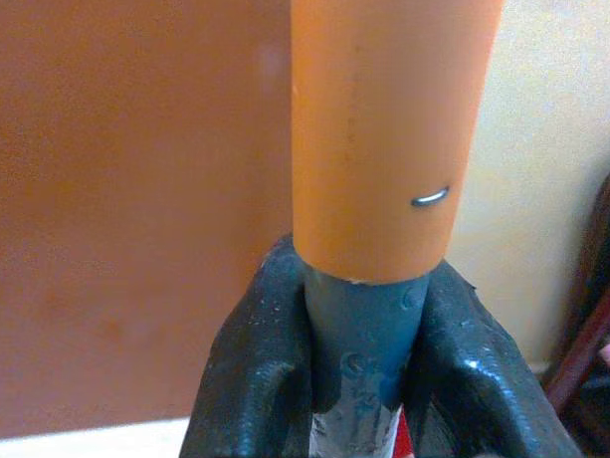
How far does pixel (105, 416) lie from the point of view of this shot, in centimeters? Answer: Approx. 86.2 cm.
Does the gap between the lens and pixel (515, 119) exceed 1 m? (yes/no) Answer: No.
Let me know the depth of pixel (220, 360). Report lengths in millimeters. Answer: Approx. 63 mm.
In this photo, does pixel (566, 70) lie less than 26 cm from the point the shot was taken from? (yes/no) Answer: No.
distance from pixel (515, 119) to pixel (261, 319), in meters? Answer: Approx. 0.665 m.
